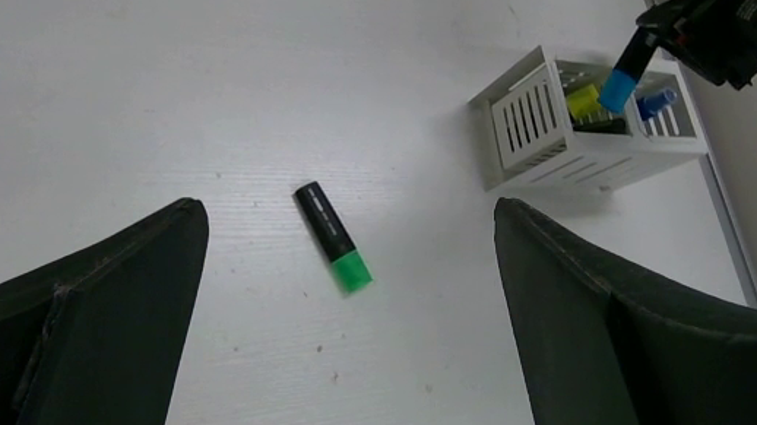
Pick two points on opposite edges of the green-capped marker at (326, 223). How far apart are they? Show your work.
Physical size ≈ 10.3 cm
Edges: (307, 184), (358, 288)
Size in pixels = √((358 - 307)² + (288 - 184)²) = 116 px
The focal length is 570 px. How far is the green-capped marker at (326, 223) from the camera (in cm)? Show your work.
Depth = focal length × physical size / size in pixels = 570 × 10.3 / 116 = 50.6 cm
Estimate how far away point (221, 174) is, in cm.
50.6
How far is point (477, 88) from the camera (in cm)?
65.9
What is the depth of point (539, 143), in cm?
54.1
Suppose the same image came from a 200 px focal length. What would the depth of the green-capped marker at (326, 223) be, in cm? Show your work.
Depth = focal length × physical size / size in pixels = 200 × 10.3 / 116 = 17.8 cm
